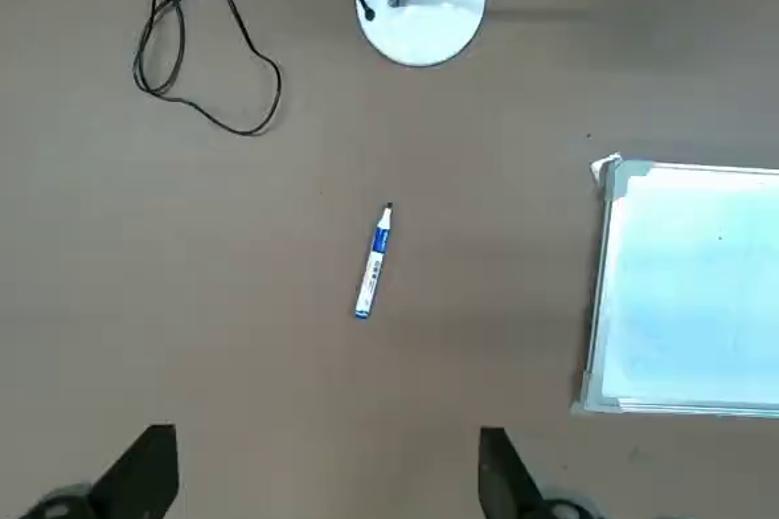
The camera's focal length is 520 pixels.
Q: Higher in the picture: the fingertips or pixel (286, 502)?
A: The fingertips
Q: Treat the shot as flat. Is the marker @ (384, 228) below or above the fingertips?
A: Above
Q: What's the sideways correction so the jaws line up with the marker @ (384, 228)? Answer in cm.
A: Right: 3.0 centimeters
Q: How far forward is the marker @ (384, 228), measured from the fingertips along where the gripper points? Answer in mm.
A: 436 millimeters
